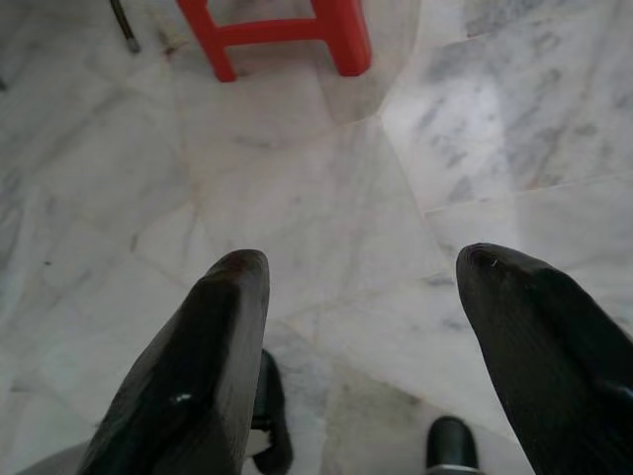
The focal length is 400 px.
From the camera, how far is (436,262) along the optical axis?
0.67m

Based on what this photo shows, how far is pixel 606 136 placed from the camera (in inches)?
24.87

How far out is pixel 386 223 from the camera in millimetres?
707

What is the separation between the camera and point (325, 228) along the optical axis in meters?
0.74

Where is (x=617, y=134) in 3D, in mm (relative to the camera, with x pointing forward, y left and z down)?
(629, -478, -157)

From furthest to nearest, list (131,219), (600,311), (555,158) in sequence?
(131,219), (555,158), (600,311)

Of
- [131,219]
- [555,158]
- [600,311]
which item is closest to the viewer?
[600,311]

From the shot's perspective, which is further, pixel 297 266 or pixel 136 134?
pixel 136 134

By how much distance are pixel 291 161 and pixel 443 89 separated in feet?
1.03

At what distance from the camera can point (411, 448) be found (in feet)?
2.05

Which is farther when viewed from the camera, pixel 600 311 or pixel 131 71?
pixel 131 71

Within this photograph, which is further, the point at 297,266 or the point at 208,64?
the point at 208,64

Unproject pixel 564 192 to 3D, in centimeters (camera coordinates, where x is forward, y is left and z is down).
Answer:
(63.3, -39.7, -6.5)

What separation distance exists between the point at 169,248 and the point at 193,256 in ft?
0.20

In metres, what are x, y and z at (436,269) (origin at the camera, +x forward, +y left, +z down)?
(0.668, -0.203, 0.060)

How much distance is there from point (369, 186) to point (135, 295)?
0.54 metres

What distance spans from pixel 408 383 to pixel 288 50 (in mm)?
693

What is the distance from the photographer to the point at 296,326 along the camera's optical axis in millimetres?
717

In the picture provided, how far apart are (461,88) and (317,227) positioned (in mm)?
357

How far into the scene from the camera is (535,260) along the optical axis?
78 millimetres

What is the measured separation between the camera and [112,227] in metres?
0.90

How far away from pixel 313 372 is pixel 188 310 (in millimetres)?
665

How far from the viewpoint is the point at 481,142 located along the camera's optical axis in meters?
0.69
